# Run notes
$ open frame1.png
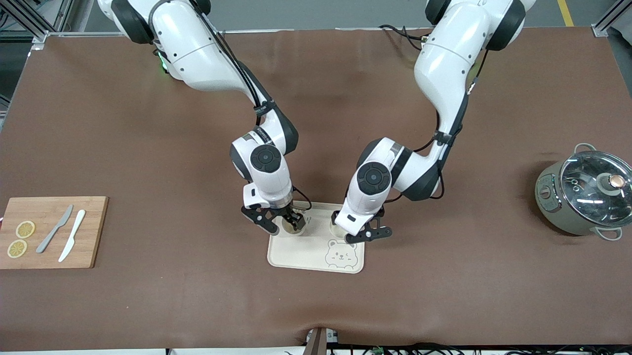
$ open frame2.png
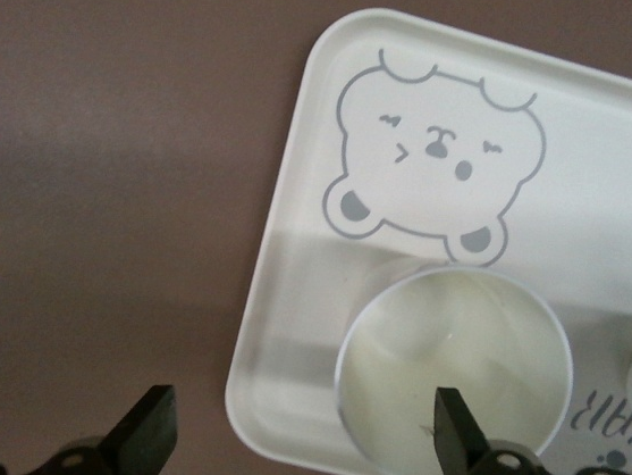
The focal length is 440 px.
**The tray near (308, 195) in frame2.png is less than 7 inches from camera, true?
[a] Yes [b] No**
b

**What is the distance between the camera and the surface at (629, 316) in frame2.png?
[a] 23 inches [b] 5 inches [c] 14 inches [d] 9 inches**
d

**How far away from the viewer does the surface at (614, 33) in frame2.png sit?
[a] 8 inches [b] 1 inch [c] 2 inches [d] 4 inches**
a

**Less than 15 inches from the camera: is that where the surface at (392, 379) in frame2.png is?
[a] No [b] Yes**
b

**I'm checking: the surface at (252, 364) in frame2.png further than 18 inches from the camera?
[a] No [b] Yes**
a

